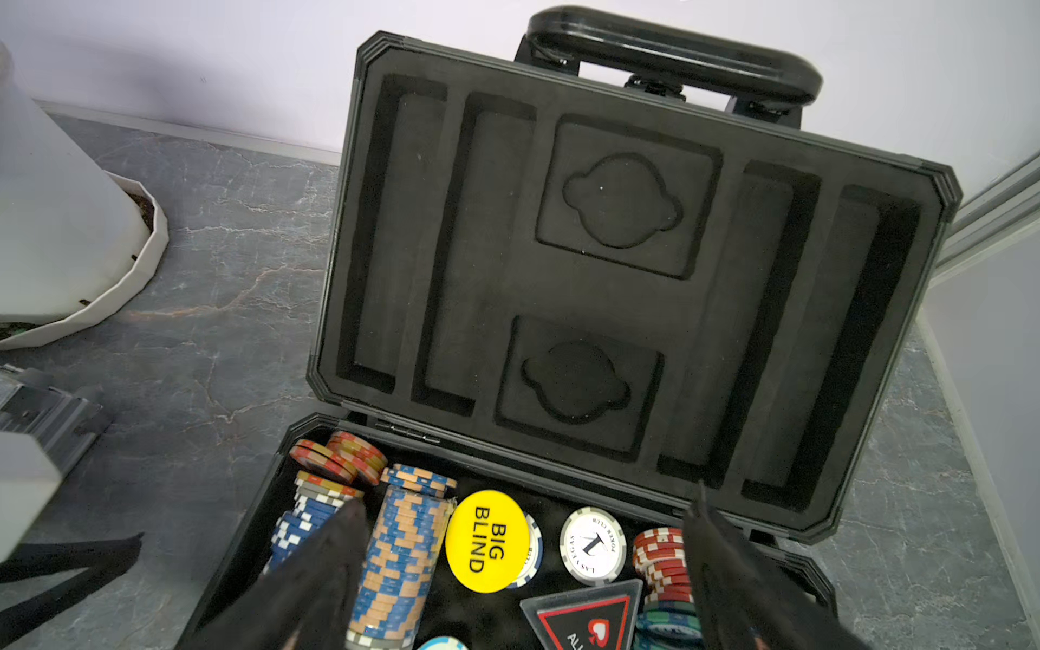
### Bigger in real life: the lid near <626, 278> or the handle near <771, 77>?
That would be the lid.

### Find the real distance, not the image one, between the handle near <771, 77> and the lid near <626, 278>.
About 10.1 cm.

